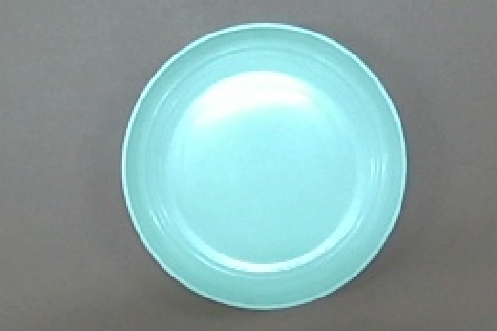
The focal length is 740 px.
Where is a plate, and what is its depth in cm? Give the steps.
Location: (266, 159)
Opposite edges: (264, 23), (264, 308)
Span in the image = 308 - 23 = 285 px
Physical span ≈ 19.7 cm
Distance = focal length * physical span / span in the image = 740 * 19.7 / 285 = 51.2 cm
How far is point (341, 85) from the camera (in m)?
0.513
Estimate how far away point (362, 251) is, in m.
0.525
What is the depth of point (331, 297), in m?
0.550
